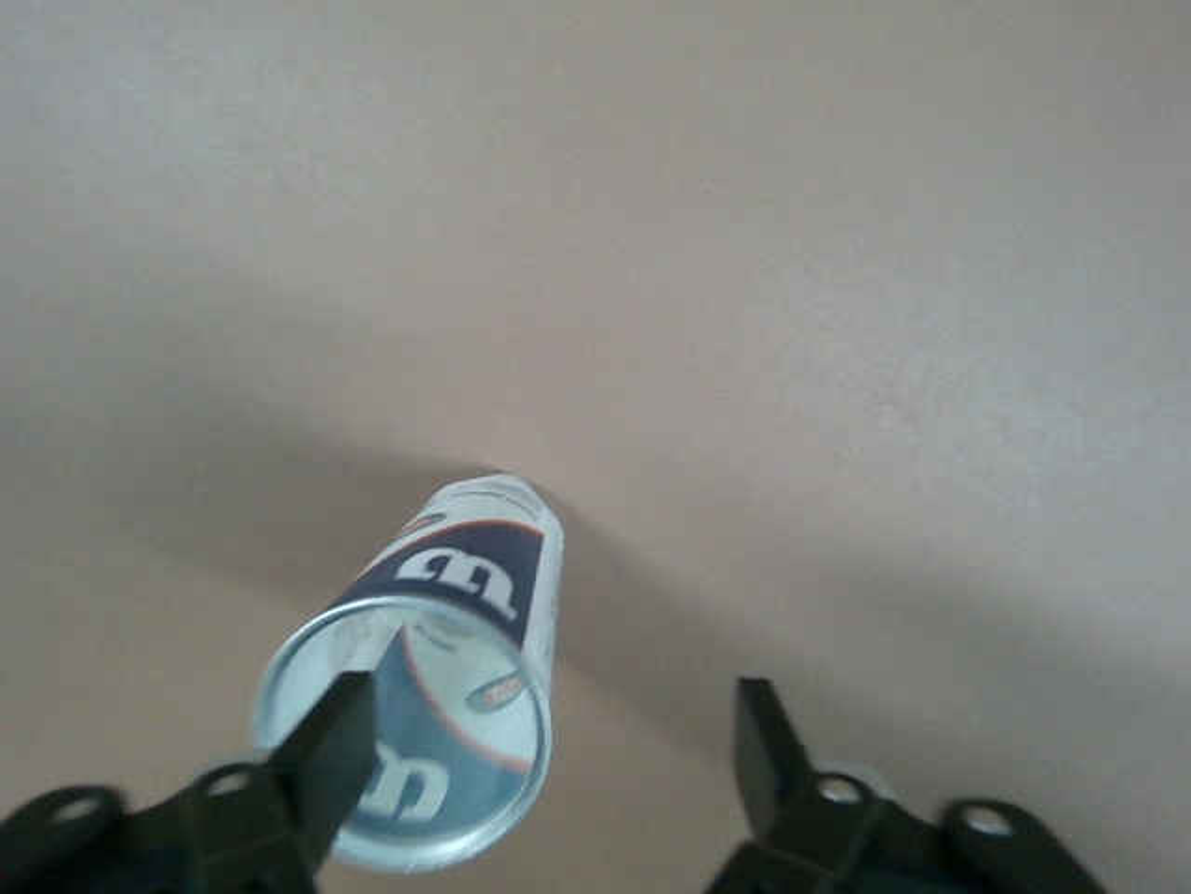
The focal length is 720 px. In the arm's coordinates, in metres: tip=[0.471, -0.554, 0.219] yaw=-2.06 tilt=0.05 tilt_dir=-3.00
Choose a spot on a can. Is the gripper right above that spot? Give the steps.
Can: pixel (449, 615)
Going straight down, the gripper lands at: (558, 689)
Gap right in the picture ~ -0.029 m
Gap up in the picture ~ 0.016 m
Picture right, in the arm's axes = (cos(yaw), sin(yaw)) = (cos(-2.06), sin(-2.06)) = (-0.470, -0.883)
Picture up, in the arm's axes = (-sin(yaw), cos(yaw)) = (0.883, -0.470)
Move = gap right * picture right + gap up * picture up = -0.029 * (-0.470, -0.883) + 0.016 * (0.883, -0.470) = (0.028, 0.018) m
Target = tip + move = (0.471, -0.554) + (0.028, 0.018) = (0.499, -0.536) m
Length of the move = sqrt(0.028**2 + 0.018**2) = 0.033 m
Lined up (within 0.02 m)? 0.033 >= 0.02, so no
